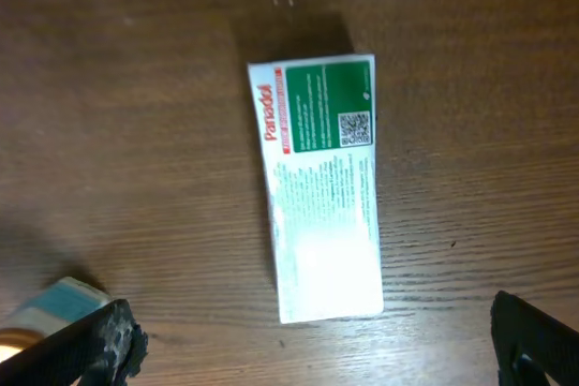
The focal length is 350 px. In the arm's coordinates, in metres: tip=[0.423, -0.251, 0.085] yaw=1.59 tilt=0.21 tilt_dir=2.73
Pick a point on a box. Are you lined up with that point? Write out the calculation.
Box: at (323, 188)
Spot straight below the gripper: (285, 235)
Offset right in the image ≈ 0.015 m
Offset up in the image ≈ 0.023 m
Image right, in the arm's axes = (cos(yaw), sin(yaw)) = (cos(1.59), sin(1.59)) = (-0.019, 1.000)
Image up, in the arm's axes = (-sin(yaw), cos(yaw)) = (-1.000, -0.019)
Move = offset right × image right + offset up × image up = 0.015 × (-0.019, 1.000) + 0.023 × (-1.000, -0.019) = (-0.023, 0.015) m
New position = tip + move = (0.423, -0.251) + (-0.023, 0.015) = (0.400, -0.236) m
Distance to move = √((-0.023)² + 0.015²) = 0.027 m
Lined up (within 0.02 m)? 0.027 ≥ 0.02, so no
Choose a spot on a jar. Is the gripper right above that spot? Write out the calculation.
Jar: at (33, 316)
Spot straight below the gripper: (285, 235)
Offset right in the image ≈ -0.113 m
Offset up in the image ≈ -0.035 m
Image right, in the arm's axes = (cos(yaw), sin(yaw)) = (cos(1.59), sin(1.59)) = (-0.019, 1.000)
Image up, in the arm's axes = (-sin(yaw), cos(yaw)) = (-1.000, -0.019)
Move = offset right × image right + offset up × image up = -0.113 × (-0.019, 1.000) + (-0.035) × (-1.000, -0.019) = (0.037, -0.112) m
New position = tip + move = (0.423, -0.251) + (0.037, -0.112) = (0.460, -0.363) m
Distance to move = √(0.037² + (-0.112)²) = 0.118 m
Lined up (within 0.02 m)? 0.118 ≥ 0.02, so no
